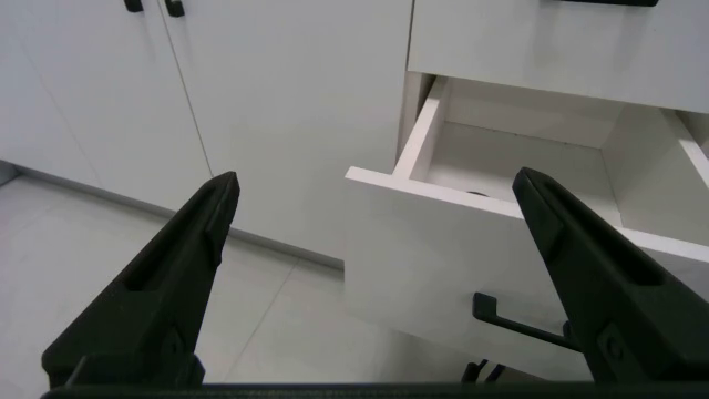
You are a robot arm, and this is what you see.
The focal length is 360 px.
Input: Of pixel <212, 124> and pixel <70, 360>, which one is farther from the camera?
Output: pixel <212, 124>
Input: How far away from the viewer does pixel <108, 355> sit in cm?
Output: 6.5 cm
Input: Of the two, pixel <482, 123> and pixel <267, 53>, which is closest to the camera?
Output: pixel <267, 53>
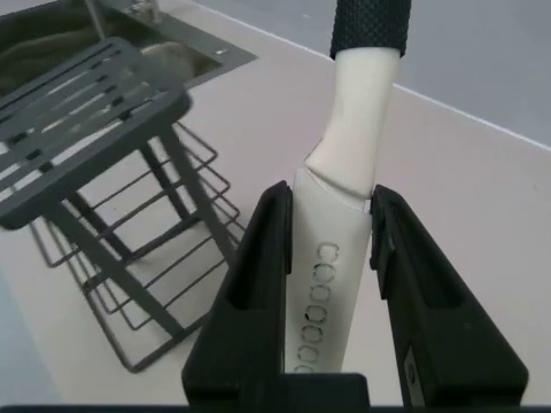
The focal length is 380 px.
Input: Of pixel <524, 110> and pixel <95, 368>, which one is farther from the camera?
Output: pixel <524, 110>
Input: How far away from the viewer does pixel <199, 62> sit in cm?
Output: 70.2 cm
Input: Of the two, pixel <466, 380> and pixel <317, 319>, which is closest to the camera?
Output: pixel <466, 380>
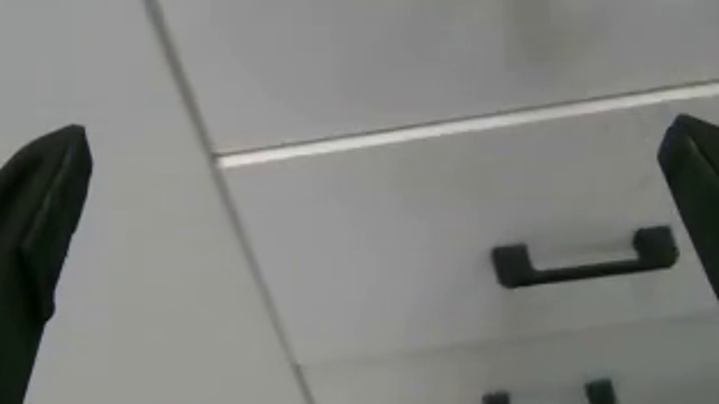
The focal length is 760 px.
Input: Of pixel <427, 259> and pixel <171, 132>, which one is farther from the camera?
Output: pixel <427, 259>
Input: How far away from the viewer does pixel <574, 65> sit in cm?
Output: 34.1 cm
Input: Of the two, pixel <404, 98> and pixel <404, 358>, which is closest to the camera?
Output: pixel <404, 98>
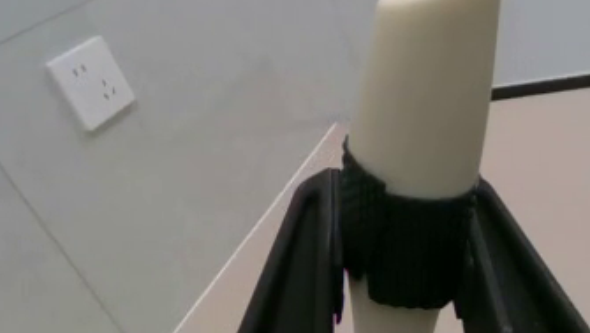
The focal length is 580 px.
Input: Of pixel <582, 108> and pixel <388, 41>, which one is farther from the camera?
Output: pixel <582, 108>
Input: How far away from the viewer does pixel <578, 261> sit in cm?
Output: 60.4 cm
